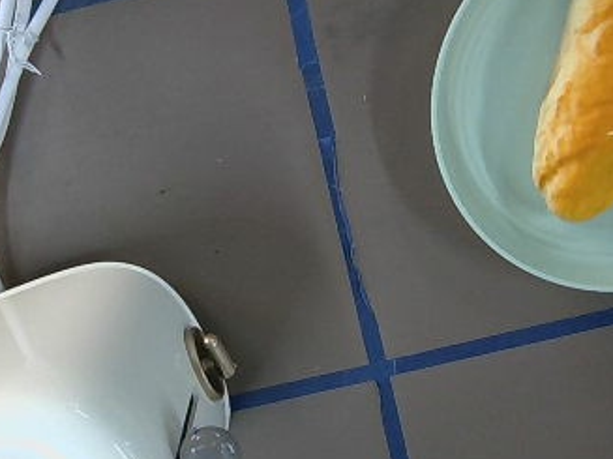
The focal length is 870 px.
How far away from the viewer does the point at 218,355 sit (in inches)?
17.50

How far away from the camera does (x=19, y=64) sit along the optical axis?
431 millimetres

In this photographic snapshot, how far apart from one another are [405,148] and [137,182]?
14.6 centimetres

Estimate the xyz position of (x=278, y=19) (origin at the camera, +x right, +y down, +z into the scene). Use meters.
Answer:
(-0.015, -0.109, 0.444)

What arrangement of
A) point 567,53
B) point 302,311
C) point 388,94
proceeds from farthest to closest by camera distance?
point 302,311, point 388,94, point 567,53

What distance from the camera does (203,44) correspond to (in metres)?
0.446

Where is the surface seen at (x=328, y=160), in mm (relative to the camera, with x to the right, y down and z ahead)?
(12, -37, 466)

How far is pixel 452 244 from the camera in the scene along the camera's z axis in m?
0.481

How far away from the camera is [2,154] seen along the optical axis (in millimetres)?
458

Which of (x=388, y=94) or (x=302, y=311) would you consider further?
(x=302, y=311)

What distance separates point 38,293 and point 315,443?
182 millimetres

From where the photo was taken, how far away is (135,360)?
14.92 inches

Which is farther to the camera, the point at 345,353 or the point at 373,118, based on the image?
the point at 345,353

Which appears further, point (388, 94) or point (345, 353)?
point (345, 353)

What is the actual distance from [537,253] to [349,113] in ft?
0.411

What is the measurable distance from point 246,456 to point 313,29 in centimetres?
24.8

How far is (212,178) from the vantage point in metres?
0.466

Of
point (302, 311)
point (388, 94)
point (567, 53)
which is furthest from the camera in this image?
point (302, 311)

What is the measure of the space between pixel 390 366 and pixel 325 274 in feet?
0.219

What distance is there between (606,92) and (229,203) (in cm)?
20.0

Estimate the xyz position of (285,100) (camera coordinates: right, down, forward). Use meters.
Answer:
(-0.011, -0.069, 0.456)

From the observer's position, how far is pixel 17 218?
18.44 inches

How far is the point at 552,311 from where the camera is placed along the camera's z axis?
49.3cm
